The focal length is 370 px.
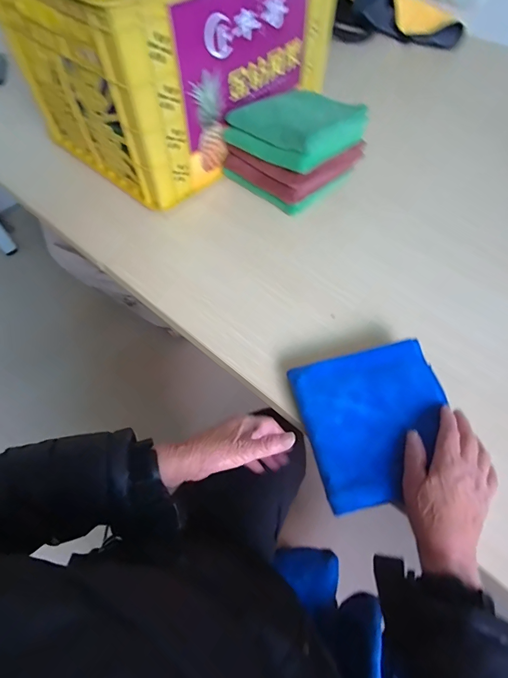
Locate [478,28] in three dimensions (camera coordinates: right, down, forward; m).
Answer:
(0.666, -0.920, 1.096)

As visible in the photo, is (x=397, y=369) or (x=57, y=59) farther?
(x=57, y=59)

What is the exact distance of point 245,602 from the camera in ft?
1.046

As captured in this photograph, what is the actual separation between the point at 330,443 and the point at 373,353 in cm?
12.8

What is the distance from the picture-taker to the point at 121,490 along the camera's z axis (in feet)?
1.109

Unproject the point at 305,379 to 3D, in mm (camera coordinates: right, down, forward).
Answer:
(62, 48, 441)

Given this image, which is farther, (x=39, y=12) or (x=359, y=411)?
(x=39, y=12)

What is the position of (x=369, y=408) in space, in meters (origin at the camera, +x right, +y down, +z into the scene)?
(0.131, 0.079, 0.417)

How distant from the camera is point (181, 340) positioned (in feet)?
4.623

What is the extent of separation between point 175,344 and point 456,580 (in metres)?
1.212

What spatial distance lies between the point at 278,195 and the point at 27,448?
0.510 meters

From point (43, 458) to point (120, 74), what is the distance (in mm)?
463

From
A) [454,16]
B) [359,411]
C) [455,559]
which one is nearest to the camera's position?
[455,559]

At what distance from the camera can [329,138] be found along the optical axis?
22.11 inches

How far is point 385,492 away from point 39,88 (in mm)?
861

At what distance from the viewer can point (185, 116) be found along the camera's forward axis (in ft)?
1.841

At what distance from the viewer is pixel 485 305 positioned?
2.090ft

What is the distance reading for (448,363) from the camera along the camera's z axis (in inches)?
26.48

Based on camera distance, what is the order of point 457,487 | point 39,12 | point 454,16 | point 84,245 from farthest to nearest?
point 454,16
point 84,245
point 39,12
point 457,487

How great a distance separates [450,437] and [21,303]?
2.077m

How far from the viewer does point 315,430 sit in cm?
40.8

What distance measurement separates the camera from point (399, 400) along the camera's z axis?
1.378ft

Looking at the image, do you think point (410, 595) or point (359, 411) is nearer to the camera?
point (410, 595)
